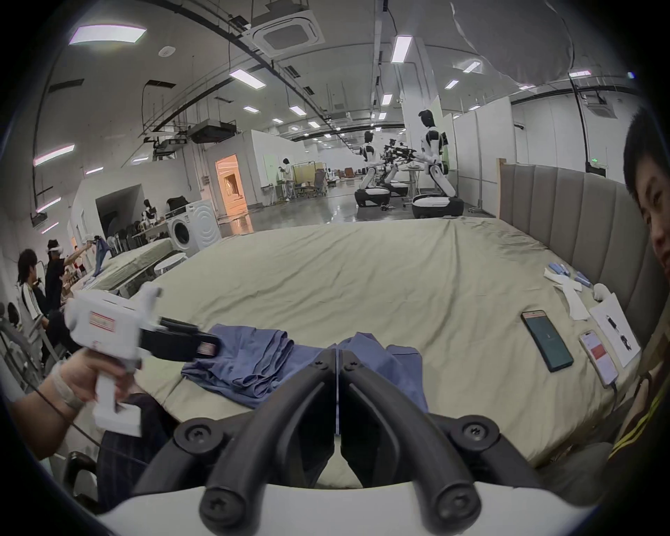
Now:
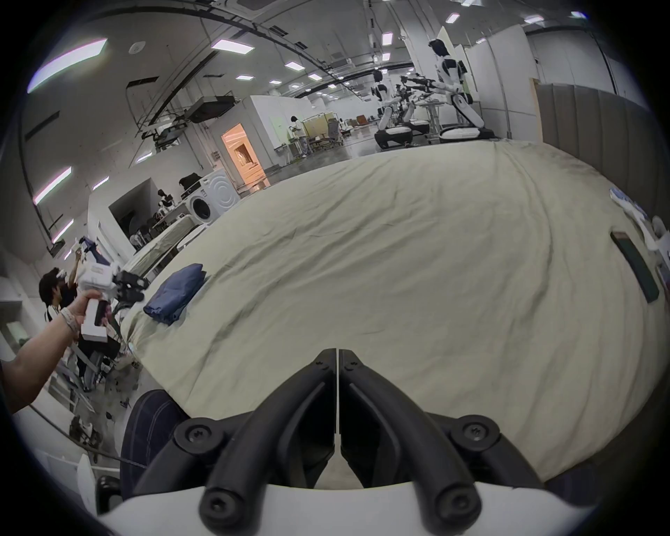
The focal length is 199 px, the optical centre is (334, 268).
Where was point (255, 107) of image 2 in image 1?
[253, 142]
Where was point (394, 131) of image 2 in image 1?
[373, 191]
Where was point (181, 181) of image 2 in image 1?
[169, 201]
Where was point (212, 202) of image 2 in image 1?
[193, 230]
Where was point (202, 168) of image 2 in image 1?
[190, 189]
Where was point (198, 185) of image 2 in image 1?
[183, 209]
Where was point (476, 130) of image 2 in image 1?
[447, 199]
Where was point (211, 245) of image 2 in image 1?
[188, 284]
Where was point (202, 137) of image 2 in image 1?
[197, 158]
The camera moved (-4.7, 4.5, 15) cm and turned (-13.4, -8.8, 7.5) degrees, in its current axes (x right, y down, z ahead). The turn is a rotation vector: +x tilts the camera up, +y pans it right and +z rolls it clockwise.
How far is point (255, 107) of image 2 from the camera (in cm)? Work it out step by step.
In image 1: (253, 142)
Lens distortion: too large to triangulate
Depth ≈ 506.9 cm
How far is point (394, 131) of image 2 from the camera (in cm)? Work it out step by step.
In image 1: (373, 191)
Lens distortion: too large to triangulate
Depth ≈ 300.4 cm
